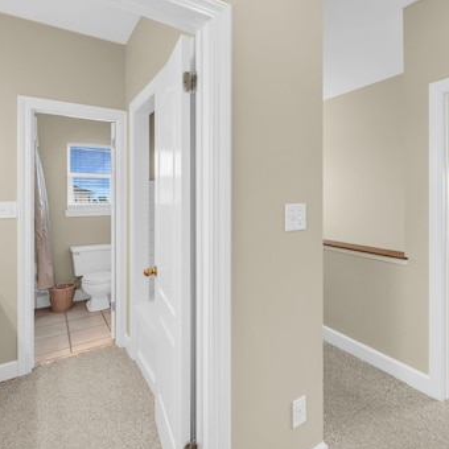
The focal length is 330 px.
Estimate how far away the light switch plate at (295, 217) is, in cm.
144.7
